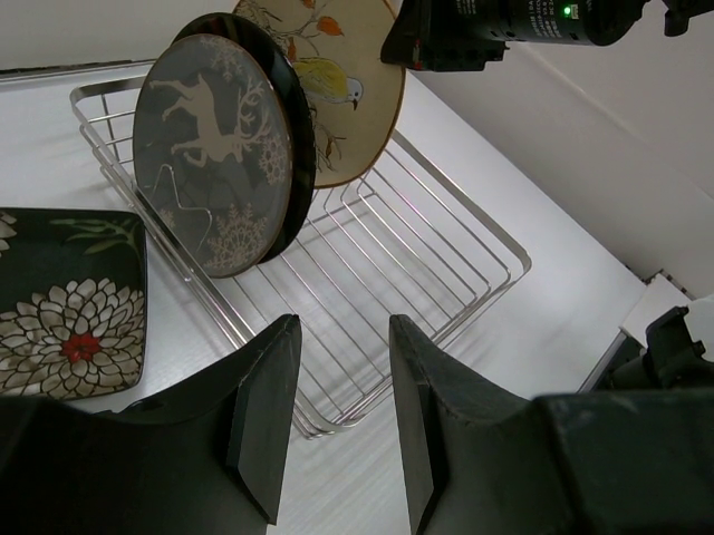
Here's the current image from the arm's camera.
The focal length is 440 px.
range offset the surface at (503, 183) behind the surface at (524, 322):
17.7 cm
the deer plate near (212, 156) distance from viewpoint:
39.6 cm
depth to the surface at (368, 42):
37.6 cm
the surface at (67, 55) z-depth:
57.7 cm
